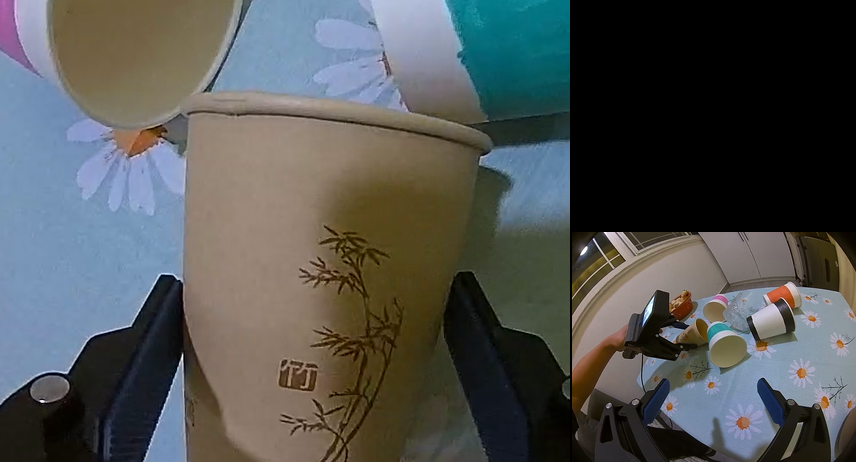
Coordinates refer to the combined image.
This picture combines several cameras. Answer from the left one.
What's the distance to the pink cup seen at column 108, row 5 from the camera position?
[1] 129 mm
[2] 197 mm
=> 1
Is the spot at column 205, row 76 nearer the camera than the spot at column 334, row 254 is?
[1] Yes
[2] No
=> 2
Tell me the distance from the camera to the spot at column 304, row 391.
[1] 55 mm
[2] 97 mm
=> 2
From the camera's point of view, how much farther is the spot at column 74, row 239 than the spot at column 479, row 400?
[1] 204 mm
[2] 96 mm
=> 2
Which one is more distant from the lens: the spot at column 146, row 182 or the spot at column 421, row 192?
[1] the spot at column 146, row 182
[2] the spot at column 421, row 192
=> 1
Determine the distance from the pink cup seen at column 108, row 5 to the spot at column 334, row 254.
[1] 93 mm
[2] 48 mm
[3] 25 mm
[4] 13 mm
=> 1
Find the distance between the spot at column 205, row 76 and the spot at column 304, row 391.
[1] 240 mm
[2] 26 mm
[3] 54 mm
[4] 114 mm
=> 4
